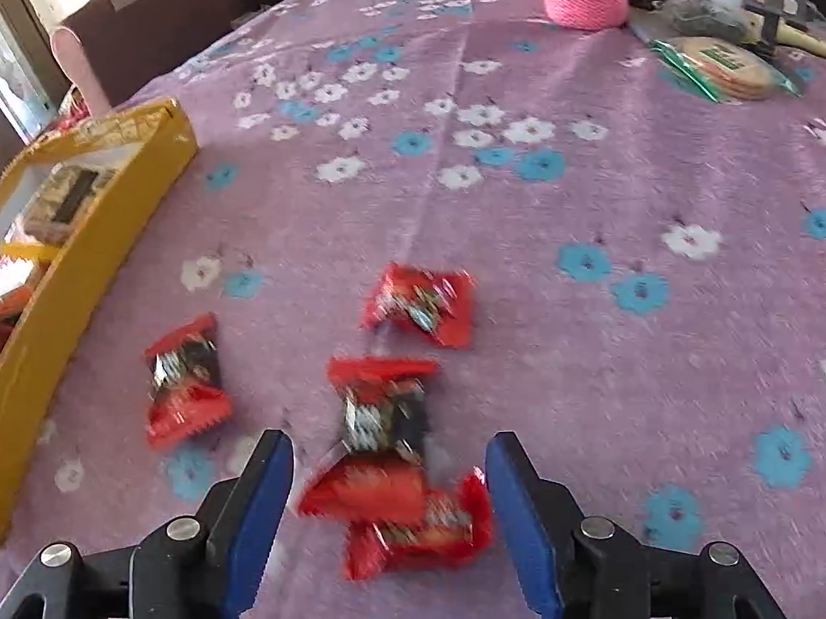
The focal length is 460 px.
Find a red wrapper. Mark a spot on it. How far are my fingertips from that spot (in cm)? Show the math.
Where the fingertips would meet: pixel (390, 448), depth ~ 12.9 cm
Red wrapper: pixel (433, 303), depth ~ 16.2 cm
Forward = object depth - fingertip depth = 16.2 - 12.9 = 3.3 cm
Right of the fingertips ~ 1.6 cm
Down from the fingertips ~ -4.4 cm
Straight-line distance = sqrt(forward**2 + right**2 + down**2) = sqrt(3.3**2 + 1.6**2 + (-4.4)**2) = 5.7 cm
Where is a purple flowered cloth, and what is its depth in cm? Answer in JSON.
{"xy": [721, 330], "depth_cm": 13.7}
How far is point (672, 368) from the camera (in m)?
0.135
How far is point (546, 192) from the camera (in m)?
0.196
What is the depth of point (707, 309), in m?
0.143
